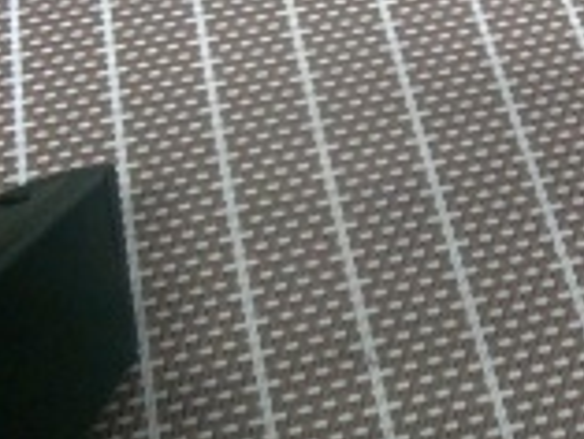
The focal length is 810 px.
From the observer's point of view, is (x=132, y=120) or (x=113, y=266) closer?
(x=113, y=266)

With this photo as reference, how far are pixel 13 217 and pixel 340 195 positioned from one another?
0.039 m

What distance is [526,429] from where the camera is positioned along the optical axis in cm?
8.9

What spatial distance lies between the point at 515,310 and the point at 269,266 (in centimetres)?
3.0

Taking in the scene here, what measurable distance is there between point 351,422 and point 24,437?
35 millimetres

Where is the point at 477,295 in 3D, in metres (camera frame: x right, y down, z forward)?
(0.022, 0.009, 0.096)

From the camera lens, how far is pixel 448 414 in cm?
9.1

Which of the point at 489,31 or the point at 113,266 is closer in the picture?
the point at 113,266

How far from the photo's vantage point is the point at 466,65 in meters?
0.108

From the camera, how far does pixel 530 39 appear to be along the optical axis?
0.107 meters

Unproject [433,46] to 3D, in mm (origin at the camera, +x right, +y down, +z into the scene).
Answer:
(20, -24, 110)

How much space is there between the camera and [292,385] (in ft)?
0.315

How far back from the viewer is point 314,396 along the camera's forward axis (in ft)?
0.312

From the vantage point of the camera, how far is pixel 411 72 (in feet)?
0.356

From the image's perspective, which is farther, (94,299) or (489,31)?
(489,31)

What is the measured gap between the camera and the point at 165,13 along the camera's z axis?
119 mm

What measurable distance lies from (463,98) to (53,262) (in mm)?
55

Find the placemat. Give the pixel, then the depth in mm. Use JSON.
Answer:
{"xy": [500, 98], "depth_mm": 105}
